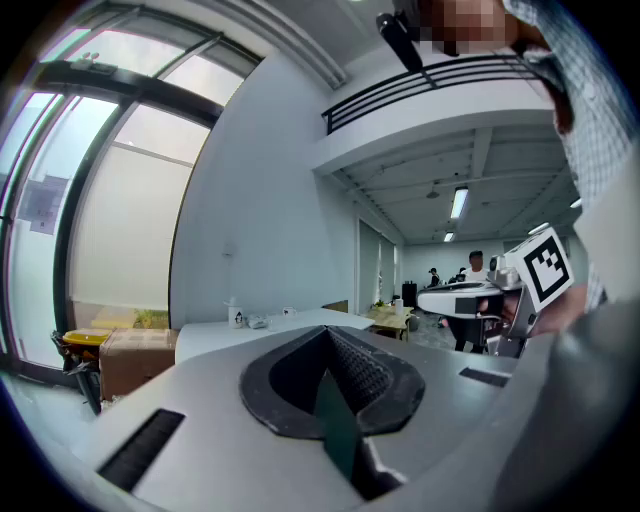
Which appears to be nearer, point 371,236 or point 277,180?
point 277,180

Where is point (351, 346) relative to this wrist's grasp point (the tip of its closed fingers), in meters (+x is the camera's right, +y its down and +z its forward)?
(0.010, 0.000, -0.030)

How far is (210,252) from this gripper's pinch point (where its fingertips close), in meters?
1.121

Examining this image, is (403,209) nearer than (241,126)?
No

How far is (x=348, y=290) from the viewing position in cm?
223.5

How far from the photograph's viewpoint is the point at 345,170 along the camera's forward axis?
2.106 metres

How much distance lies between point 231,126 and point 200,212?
33.48 inches

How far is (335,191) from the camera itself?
210.6cm

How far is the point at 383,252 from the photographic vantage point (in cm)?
408.9

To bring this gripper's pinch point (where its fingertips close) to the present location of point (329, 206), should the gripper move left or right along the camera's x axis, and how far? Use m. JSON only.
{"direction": "right", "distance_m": 0.105}

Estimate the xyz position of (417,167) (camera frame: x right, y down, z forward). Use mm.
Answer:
(1376, -1255, 1766)

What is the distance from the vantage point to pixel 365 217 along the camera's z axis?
2945 mm

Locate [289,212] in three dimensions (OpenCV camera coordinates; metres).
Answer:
(-0.316, -0.427, 1.462)

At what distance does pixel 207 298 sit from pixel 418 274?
5.551 metres

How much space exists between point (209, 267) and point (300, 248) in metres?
0.867

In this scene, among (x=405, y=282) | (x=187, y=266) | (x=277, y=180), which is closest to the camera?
(x=187, y=266)

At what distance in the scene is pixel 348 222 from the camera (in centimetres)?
233.5

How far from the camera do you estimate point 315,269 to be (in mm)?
1707

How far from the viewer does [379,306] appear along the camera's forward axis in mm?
2571

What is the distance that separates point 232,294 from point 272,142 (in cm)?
149.2

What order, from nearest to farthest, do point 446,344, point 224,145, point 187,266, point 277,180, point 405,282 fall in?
point 187,266
point 224,145
point 277,180
point 446,344
point 405,282

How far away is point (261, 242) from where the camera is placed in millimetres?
1226

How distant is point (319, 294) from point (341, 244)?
0.808 m

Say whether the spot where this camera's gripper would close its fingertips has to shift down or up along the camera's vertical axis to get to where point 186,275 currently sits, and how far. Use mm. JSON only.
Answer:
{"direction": "down", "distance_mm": 79}

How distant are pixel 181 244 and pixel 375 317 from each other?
2361mm

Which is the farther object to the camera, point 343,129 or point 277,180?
point 343,129

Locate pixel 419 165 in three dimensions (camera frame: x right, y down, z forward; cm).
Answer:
(137.9, -126.0, 171.6)
